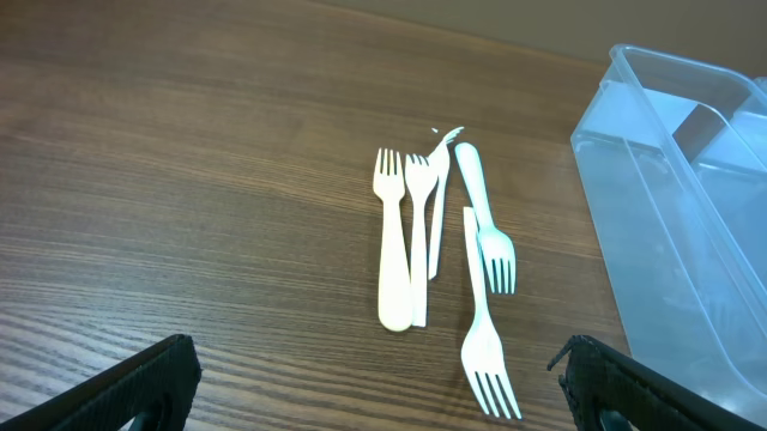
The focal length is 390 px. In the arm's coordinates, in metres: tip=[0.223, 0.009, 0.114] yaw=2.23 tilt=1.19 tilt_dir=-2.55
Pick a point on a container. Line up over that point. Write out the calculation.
Container: pixel (669, 137)
Spot straight below the gripper: below the image
Error right in the image ≈ 0.197 m
Error up in the image ≈ 0.174 m
Image right, in the arm's axes = (cos(yaw), sin(yaw)) = (cos(2.23), sin(2.23)) = (-0.612, 0.790)
Image up, in the arm's axes = (-sin(yaw), cos(yaw)) = (-0.790, -0.612)
Move = error right * image right + error up * image up = 0.197 * (-0.612, 0.790) + 0.174 * (-0.790, -0.612) = (-0.258, 0.049) m
Target = tip + move = (0.223, 0.009) + (-0.258, 0.049) = (-0.035, 0.058) m
Length of the move = sqrt((-0.258)^2 + 0.049^2) = 0.263 m
Lined up before moving (within 0.02 m)? 0.263 >= 0.02, so no
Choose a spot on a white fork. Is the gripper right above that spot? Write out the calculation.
White fork: pixel (396, 301)
Spot straight below the gripper: below the image
Error right in the image ≈ 0.029 m
Error up in the image ≈ 0.086 m
Image right, in the arm's axes = (cos(yaw), sin(yaw)) = (cos(2.23), sin(2.23)) = (-0.612, 0.790)
Image up, in the arm's axes = (-sin(yaw), cos(yaw)) = (-0.790, -0.612)
Move = error right * image right + error up * image up = 0.029 * (-0.612, 0.790) + 0.086 * (-0.790, -0.612) = (-0.086, -0.030) m
Target = tip + move = (0.223, 0.009) + (-0.086, -0.030) = (0.137, -0.021) m
Length of the move = sqrt((-0.086)^2 + (-0.030)^2) = 0.091 m
Lined up (within 0.02 m)? 0.091 >= 0.02, so no
